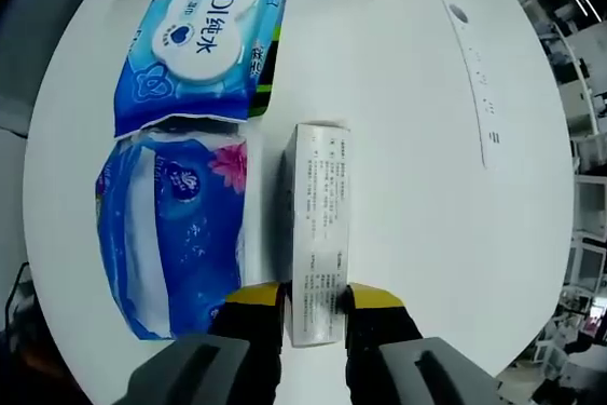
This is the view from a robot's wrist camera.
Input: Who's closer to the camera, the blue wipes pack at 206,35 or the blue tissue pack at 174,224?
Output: The blue tissue pack, it seems.
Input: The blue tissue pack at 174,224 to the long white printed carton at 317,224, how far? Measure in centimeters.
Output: Approximately 6.8 centimeters.
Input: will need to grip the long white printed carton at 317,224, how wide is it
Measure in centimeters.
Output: My estimate is 2.7 centimeters.
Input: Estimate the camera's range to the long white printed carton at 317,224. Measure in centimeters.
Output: Roughly 10.1 centimeters from the viewpoint.
